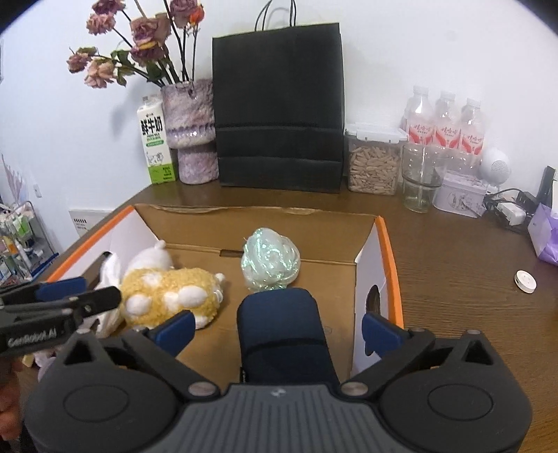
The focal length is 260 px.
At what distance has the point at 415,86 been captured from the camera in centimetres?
38.3

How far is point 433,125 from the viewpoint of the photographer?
406 mm

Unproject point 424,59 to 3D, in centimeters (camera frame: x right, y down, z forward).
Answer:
(29.7, -39.6, 35.8)

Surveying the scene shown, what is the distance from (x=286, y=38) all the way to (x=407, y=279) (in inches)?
17.07

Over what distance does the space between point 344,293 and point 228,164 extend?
0.373 m

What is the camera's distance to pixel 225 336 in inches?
9.15

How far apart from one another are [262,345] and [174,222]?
0.221 metres

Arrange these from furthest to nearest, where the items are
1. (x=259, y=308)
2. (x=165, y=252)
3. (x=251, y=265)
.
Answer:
(x=165, y=252), (x=251, y=265), (x=259, y=308)

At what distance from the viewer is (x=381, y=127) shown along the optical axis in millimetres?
468

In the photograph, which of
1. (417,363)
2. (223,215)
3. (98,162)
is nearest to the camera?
(417,363)

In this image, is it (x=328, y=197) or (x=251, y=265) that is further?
(x=328, y=197)

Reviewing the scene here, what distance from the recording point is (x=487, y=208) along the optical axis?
0.403m

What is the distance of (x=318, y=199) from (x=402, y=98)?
0.967 feet

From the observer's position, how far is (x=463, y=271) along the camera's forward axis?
0.284 metres

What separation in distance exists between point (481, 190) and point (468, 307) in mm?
274

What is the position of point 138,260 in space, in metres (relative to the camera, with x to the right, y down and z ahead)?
(-0.152, 0.010, 0.251)

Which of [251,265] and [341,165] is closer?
[251,265]

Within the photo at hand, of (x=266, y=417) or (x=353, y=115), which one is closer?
(x=266, y=417)

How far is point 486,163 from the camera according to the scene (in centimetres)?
39.6

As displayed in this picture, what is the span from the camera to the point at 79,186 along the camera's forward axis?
2.823 feet

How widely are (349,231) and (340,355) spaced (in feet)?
0.443

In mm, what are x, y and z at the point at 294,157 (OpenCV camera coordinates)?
(29, -179, 467)

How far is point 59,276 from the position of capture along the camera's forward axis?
0.209m
